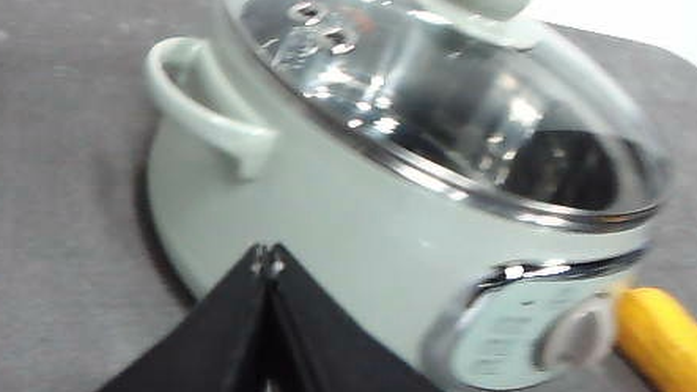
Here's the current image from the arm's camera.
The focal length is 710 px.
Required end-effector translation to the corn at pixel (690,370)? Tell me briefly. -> Move the gripper 9.6in to the right, 8.1in down and 8.7in forward.
